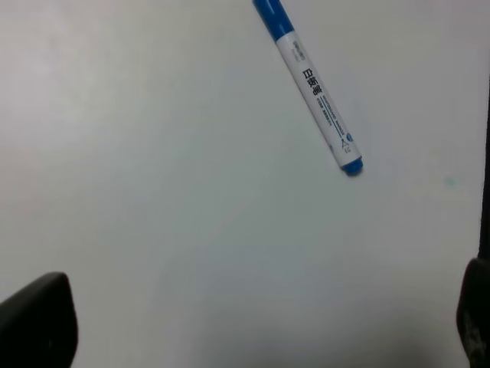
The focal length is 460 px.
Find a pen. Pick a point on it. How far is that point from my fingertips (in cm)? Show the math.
Where the fingertips would meet: pixel (262, 300), depth ≈ 12.4 cm
Pen: pixel (332, 126), depth ≈ 31.0 cm
Ahead = object depth − fingertip depth = 31.0 − 12.4 = 18.6 cm
Right of the fingertips ≈ 5.2 cm
Down from the fingertips ≈ -7.0 cm
Total distance = √(ahead² + right² + down²) = √(18.6² + 5.2² + (-7.0)²) = 20.5 cm
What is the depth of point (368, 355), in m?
0.326
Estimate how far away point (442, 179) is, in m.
0.336
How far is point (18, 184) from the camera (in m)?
0.295
